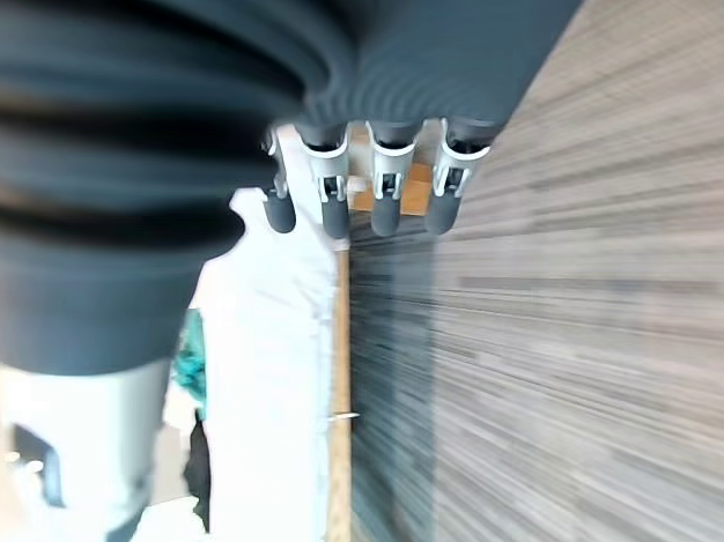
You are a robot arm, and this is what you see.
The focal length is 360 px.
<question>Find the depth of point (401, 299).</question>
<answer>Around 111.8 centimeters</answer>
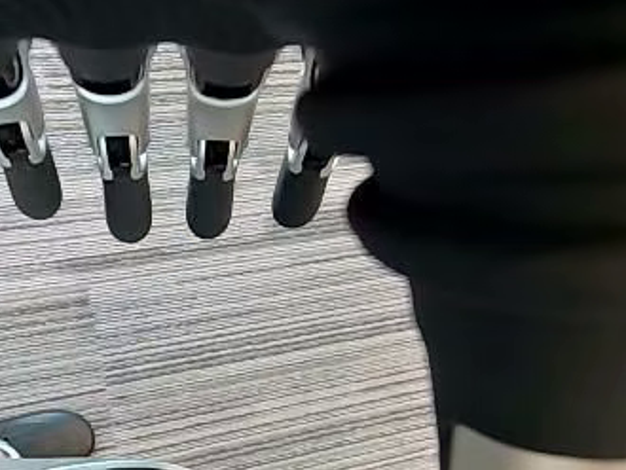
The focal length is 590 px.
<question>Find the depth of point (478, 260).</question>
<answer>Around 6.6 centimeters</answer>
